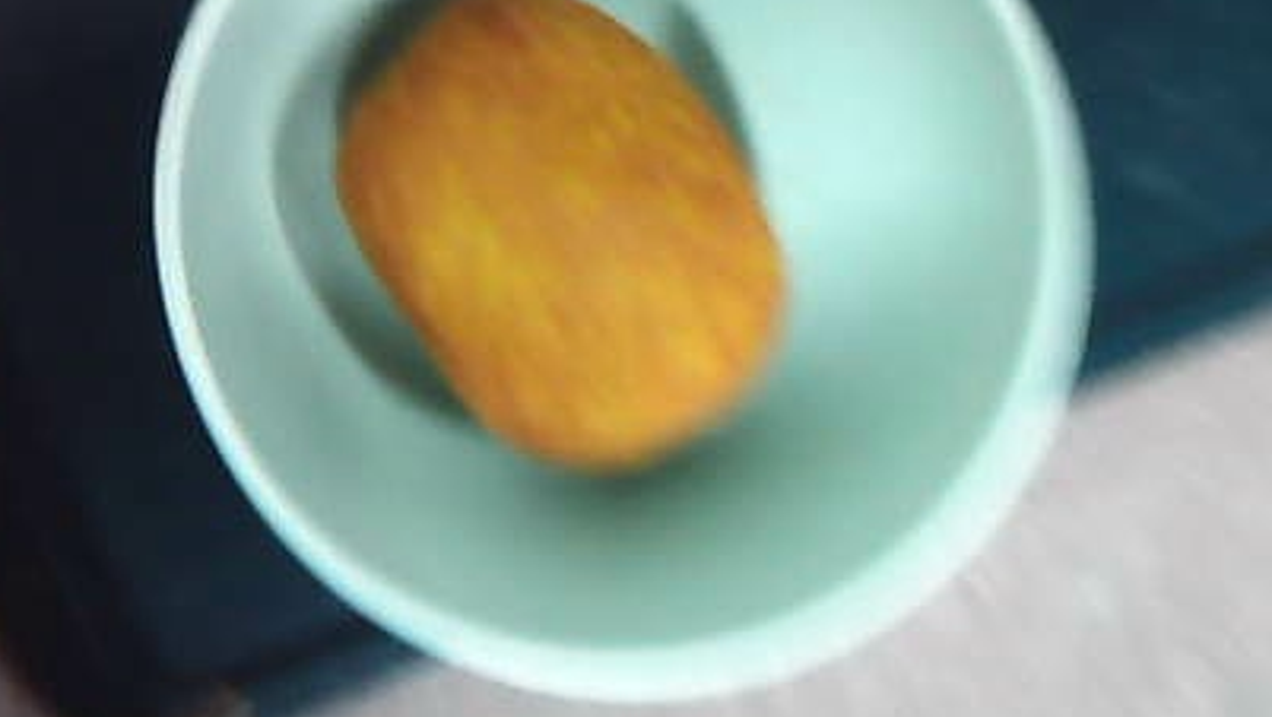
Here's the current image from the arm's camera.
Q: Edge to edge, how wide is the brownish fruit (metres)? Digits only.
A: 0.054
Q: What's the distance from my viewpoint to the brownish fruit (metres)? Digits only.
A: 0.201
